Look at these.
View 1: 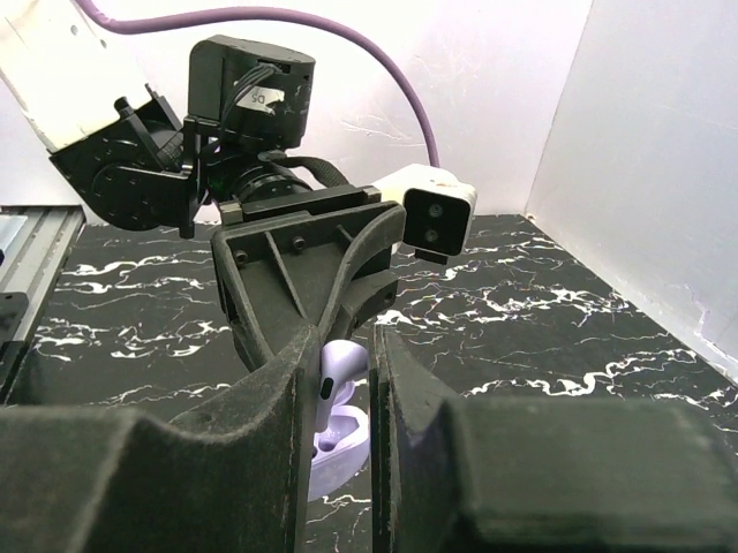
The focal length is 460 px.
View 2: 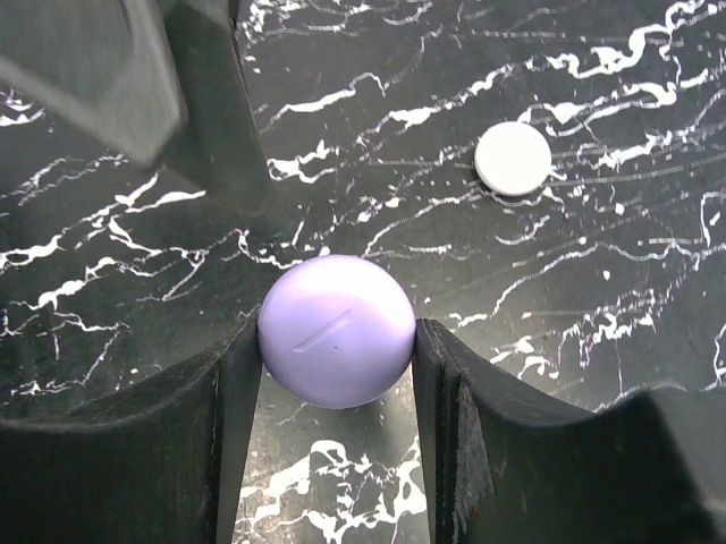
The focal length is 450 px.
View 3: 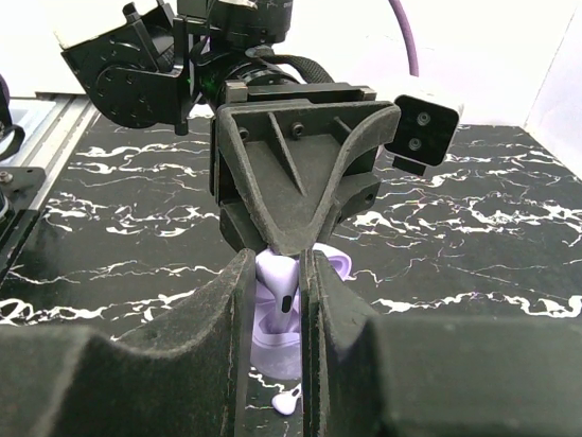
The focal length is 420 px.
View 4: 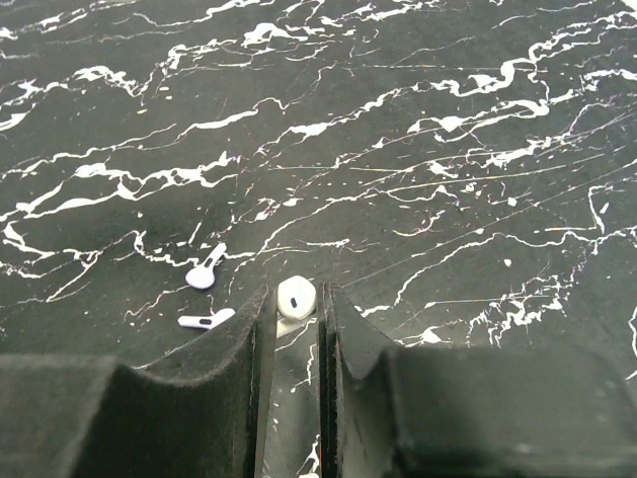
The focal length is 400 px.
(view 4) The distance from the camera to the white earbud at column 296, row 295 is 0.144 m.
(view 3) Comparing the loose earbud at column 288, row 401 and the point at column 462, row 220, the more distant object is the point at column 462, row 220.
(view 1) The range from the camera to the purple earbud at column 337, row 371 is 0.142 m.
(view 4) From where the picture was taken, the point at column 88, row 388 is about 0.034 m away.
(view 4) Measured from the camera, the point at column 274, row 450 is 0.200 m away.
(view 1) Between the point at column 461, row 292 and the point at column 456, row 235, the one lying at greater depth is the point at column 461, row 292.
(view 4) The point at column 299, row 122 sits 0.310 m from the camera.
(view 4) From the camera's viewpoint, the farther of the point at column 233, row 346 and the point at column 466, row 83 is the point at column 466, row 83.
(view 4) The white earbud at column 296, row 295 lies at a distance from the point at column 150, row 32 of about 0.335 m.
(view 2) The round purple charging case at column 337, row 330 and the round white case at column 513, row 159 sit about 0.216 m from each other.
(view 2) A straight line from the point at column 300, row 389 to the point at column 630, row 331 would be 0.236 m long.
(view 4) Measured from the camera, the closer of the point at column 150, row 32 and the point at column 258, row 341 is the point at column 258, row 341.
